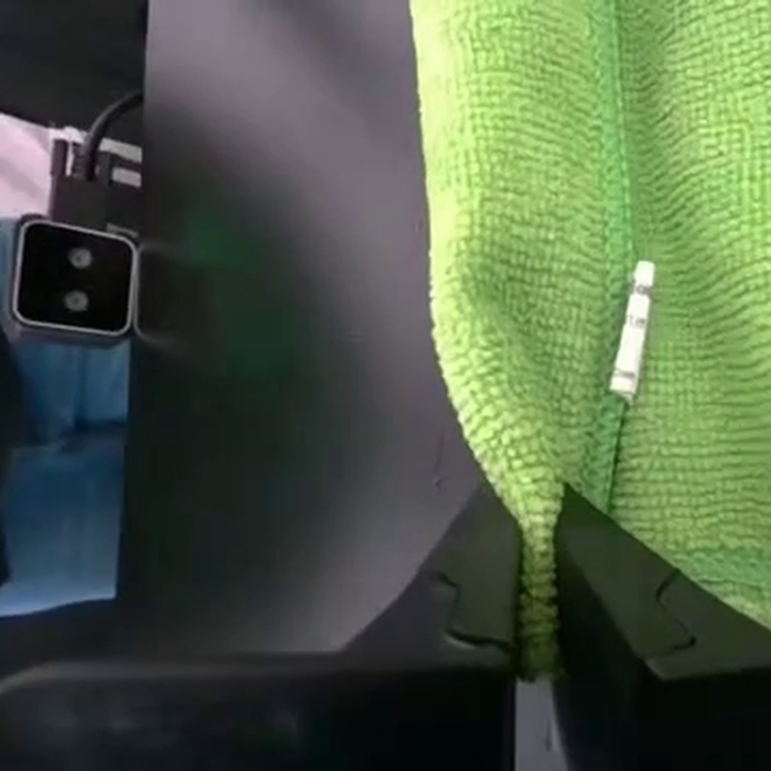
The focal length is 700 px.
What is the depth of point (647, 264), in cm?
12.6
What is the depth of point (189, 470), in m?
0.26
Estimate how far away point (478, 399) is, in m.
0.10
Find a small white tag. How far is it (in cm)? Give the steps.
Pixel: (632, 333)
Endpoints: (621, 397), (650, 263)
Size in the image = √((650 - 621)² + (397 - 263)²) = 137 px
Real size ≈ 2.5 cm
Depth = focal length × real size / size in the image = 700 × 2.5 / 137 = 12.8 cm
